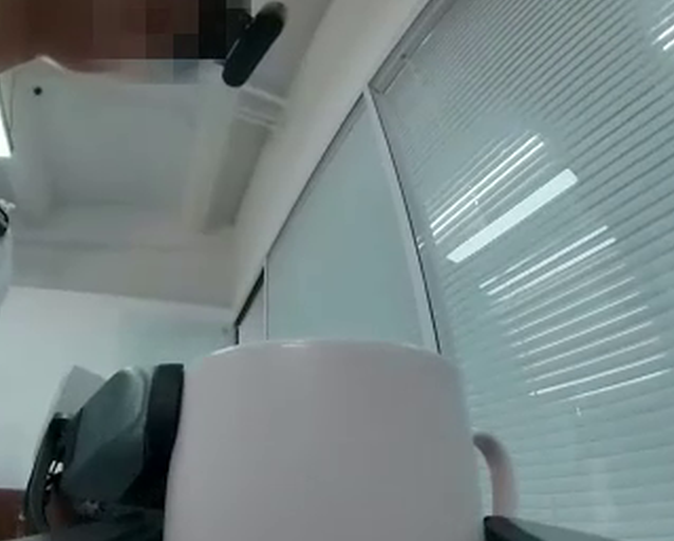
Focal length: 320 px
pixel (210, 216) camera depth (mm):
3187
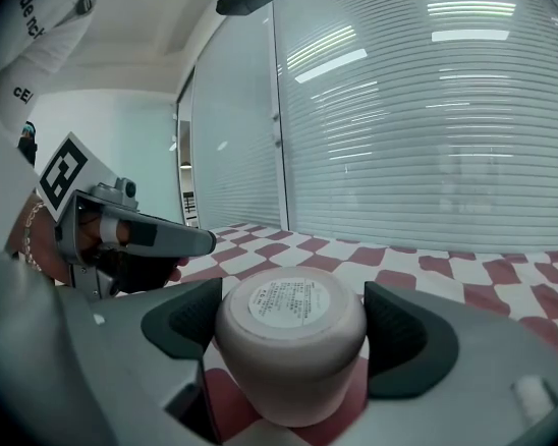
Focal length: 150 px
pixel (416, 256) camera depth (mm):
268
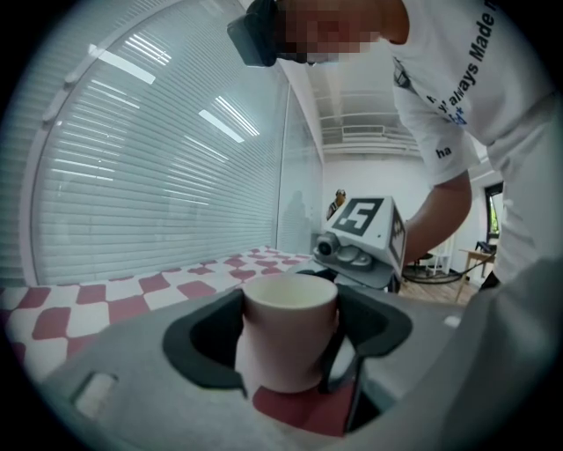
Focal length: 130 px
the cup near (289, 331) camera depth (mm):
78
